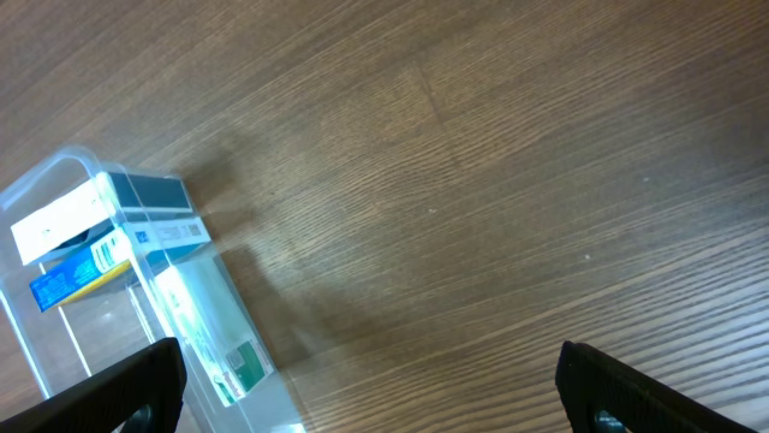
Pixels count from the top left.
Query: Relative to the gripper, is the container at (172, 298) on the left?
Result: Yes.
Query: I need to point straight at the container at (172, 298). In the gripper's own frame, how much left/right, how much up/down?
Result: Left 163 mm, down 113 mm.
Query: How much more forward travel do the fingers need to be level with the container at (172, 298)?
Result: 174 mm.
